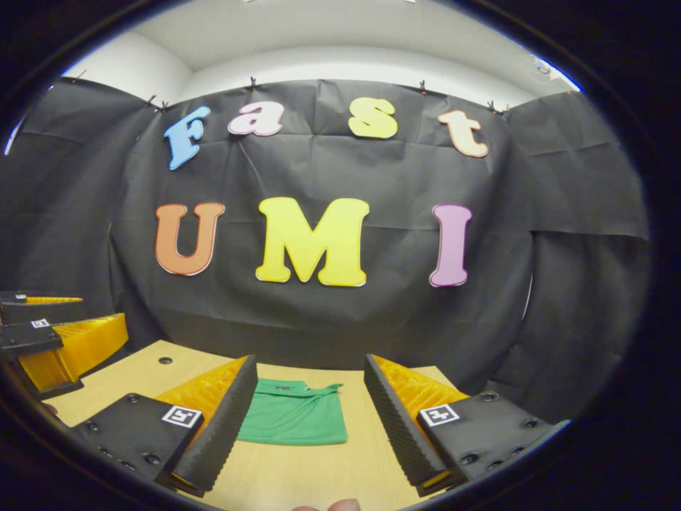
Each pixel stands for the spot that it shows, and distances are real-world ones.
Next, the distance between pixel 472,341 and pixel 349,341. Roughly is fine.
19 inches

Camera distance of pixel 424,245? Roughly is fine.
28 inches

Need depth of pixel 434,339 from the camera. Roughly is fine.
29 inches

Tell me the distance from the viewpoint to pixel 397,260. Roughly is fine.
28 inches

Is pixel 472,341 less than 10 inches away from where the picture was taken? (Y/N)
N

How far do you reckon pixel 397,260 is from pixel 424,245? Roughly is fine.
4 inches

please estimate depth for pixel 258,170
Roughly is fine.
28 inches

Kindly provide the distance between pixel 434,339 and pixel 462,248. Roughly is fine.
15 inches

